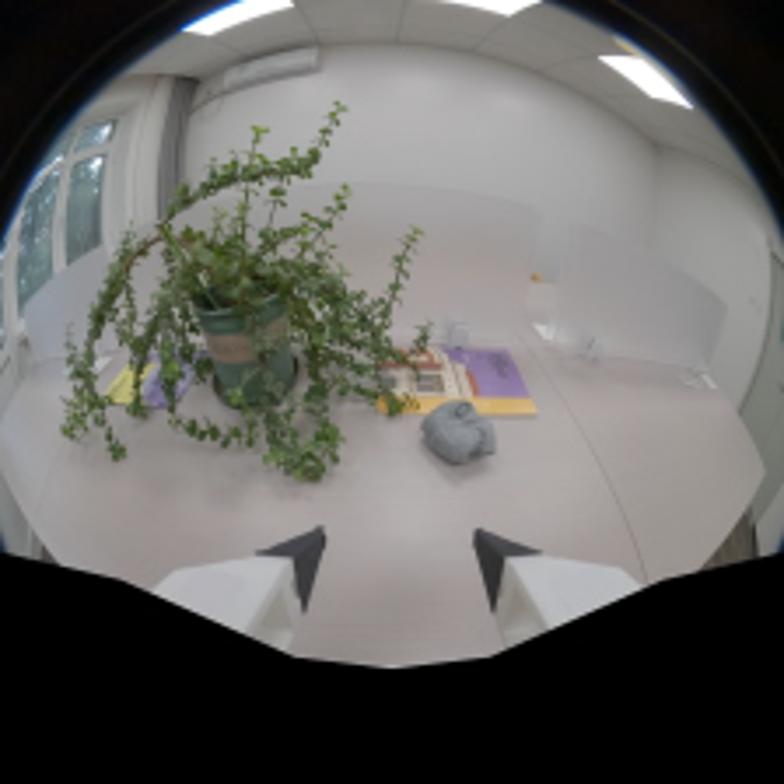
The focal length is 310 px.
In which direction, left or right, would the trailing potted plant need to slide to be horizontally centred in this wrist-camera image? Answer: right
For a robot that picked up the trailing potted plant, which way would it carry it to reach the gray cloth near [453, 432], left or right in the frame? Answer: right
Is the gray cloth near [453, 432] narrow enough to fit in the gripper, which opens to 0.2 meters? Answer: yes
Which direction on screen, down or up, brings the gray cloth near [453, 432] to the trailing potted plant? Answer: up
